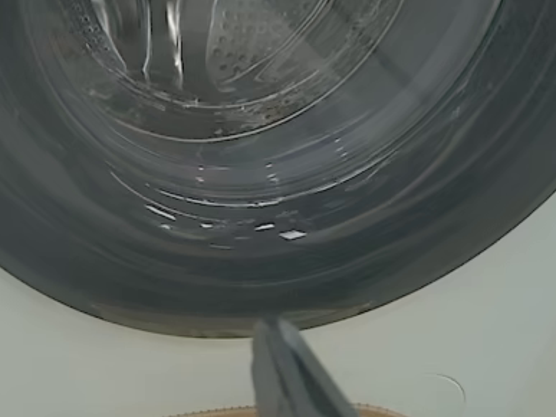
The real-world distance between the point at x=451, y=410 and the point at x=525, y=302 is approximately 12.5 centimetres.
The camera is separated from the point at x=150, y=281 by 47.2 centimetres.
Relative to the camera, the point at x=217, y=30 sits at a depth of 47.8 centimetres.
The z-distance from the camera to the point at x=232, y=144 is 51.4 centimetres.
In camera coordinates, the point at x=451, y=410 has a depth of 68.6 centimetres.
